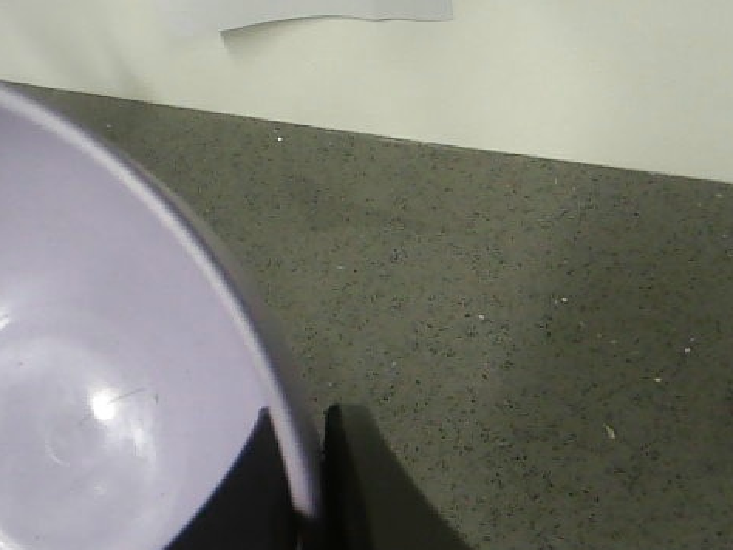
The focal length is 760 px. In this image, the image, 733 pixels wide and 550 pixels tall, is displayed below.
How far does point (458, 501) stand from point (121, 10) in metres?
0.454

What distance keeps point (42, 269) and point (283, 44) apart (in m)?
0.452

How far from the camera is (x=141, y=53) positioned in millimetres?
639

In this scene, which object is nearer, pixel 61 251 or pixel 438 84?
pixel 61 251

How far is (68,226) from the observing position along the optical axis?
134mm

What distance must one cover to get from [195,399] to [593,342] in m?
0.361

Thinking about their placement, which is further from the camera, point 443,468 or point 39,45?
point 39,45

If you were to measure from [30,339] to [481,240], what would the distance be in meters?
0.399

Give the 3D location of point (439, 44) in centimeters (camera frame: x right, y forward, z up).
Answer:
(4.8, 50.3, 15.1)

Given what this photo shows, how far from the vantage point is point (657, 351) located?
44.9 cm

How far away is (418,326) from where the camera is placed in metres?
0.492

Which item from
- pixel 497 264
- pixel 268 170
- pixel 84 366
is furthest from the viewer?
pixel 268 170

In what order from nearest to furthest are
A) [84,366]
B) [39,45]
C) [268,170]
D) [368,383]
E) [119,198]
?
[119,198]
[84,366]
[368,383]
[268,170]
[39,45]

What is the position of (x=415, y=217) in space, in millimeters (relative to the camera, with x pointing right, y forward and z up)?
(35, 545, 41)

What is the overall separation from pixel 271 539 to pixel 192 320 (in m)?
0.061

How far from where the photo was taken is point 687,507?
39.8cm

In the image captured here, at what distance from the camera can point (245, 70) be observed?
23.74 inches

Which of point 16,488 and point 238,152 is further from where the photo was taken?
point 238,152

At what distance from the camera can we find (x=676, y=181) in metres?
0.513

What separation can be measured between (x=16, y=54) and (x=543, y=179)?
51.4 centimetres

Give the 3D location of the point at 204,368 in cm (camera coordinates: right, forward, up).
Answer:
(-2.9, 13.5, -1.7)

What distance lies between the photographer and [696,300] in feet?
1.516

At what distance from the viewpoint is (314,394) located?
0.485m
